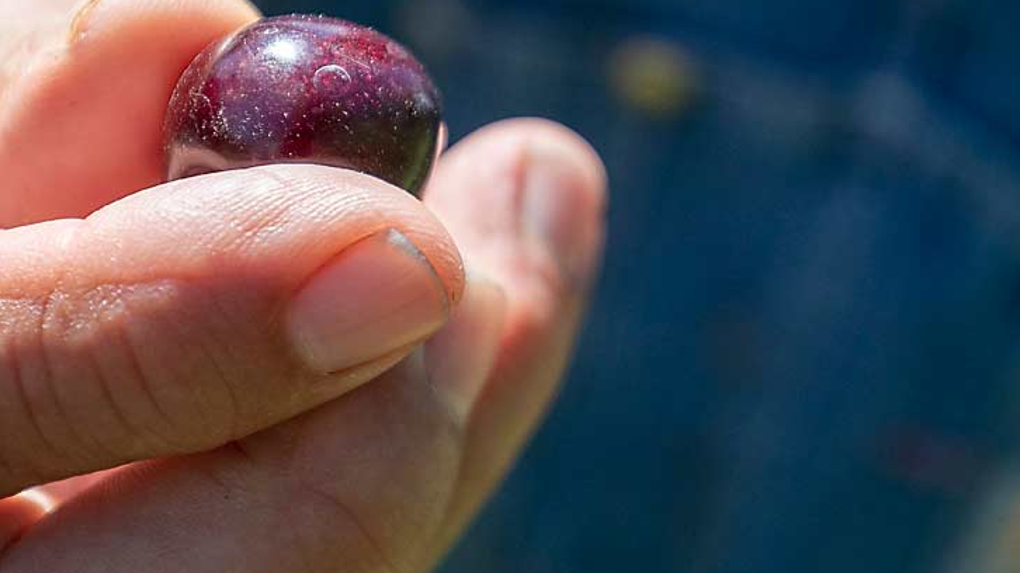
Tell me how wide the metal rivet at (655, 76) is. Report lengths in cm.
1.2
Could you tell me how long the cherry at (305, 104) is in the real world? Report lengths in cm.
2.3
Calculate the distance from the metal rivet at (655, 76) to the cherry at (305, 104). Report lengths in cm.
9.1
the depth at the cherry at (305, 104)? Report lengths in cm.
16.7
